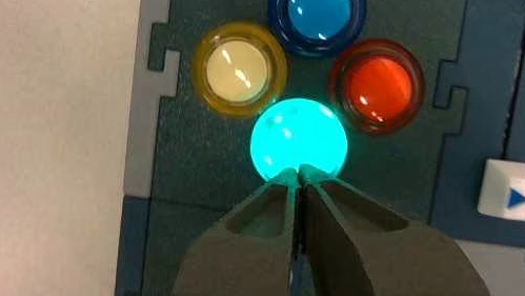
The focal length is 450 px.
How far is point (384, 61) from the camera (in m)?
0.146
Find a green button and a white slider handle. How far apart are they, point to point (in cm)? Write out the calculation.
Green button: pixel (299, 140), depth ≈ 14.8 cm
White slider handle: pixel (506, 189), depth ≈ 14.4 cm
Difference in the image plane ≈ 6.8 cm
Depth difference = 14.8 - 14.4 = 0.4 cm
Total distance = √(difference in the image plane² + depth difference²) = √(6.8² + 0.4²) = 6.8 cm
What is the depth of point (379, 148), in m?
0.157
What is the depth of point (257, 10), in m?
0.153
